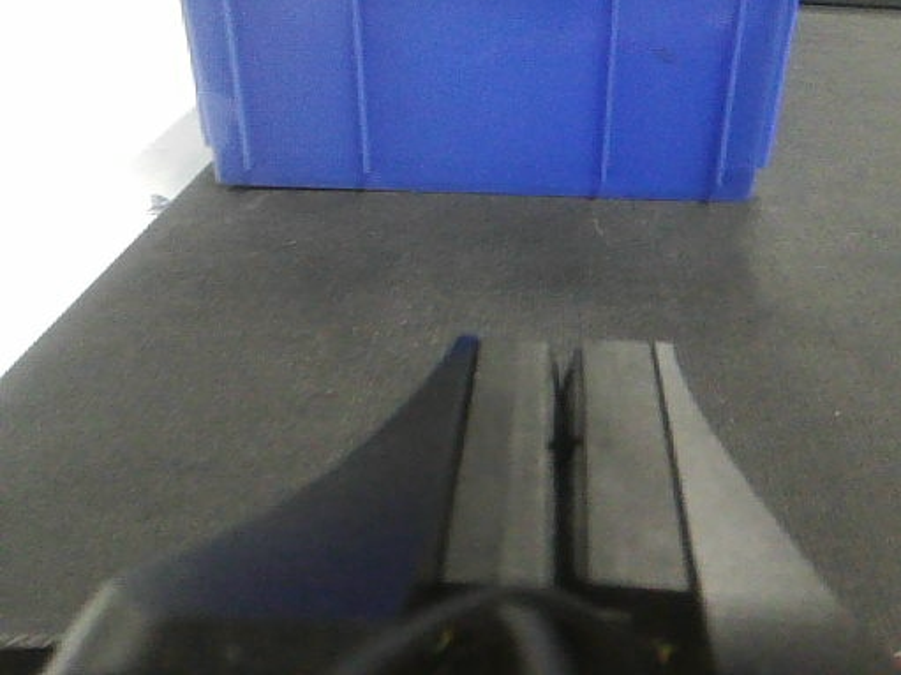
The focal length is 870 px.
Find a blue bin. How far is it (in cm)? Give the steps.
Location: (420, 13)
Endpoints: (183, 6), (793, 26)
Span in the image = √((793 − 183)² + (26 − 6)²) = 610 px
Actual span ≈ 31.9 cm
Distance from the camera = focal length × actual span ÷ span in the image = 870 × 31.9 ÷ 610 = 45.5 cm
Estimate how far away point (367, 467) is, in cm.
8.4
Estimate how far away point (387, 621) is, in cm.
6.5
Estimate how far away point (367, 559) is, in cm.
7.0
